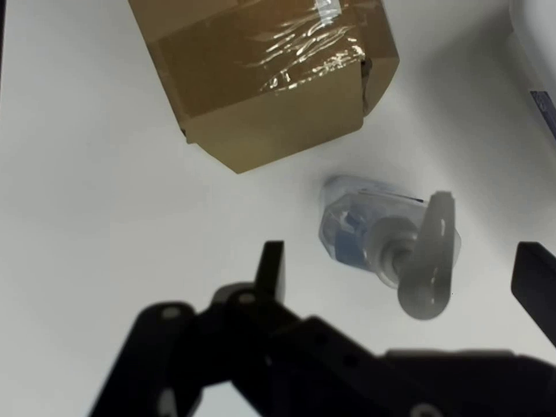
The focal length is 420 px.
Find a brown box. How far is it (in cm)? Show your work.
Location: (276, 67)
Opposite edges: (163, 86), (387, 86)
Span in the image = 387 − 163 = 224 px
True span ≈ 13.7 cm
Depth = focal length × true span ÷ span in the image = 420 × 13.7 ÷ 224 = 25.7 cm
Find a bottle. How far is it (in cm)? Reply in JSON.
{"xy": [387, 233], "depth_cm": 21.4}
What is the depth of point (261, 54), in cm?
24.3
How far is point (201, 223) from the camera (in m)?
0.312
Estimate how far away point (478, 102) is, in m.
0.307
